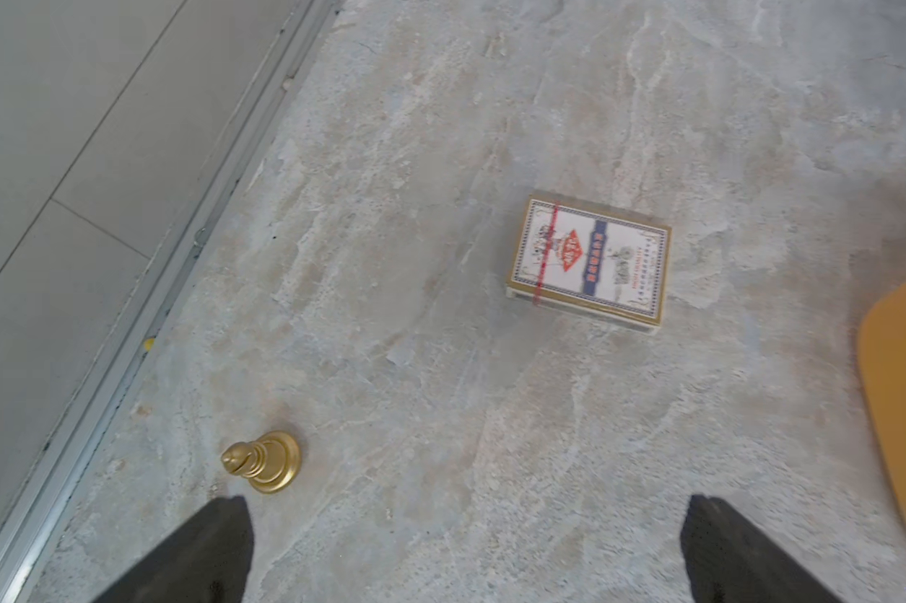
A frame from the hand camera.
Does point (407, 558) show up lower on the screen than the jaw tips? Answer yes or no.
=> yes
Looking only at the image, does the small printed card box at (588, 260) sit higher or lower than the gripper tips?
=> higher
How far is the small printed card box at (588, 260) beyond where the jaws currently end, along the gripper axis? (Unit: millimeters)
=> 178 millimeters
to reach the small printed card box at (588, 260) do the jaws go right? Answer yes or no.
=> yes
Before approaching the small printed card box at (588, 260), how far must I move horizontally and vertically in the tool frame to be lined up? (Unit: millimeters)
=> right by 67 millimeters, then down by 47 millimeters
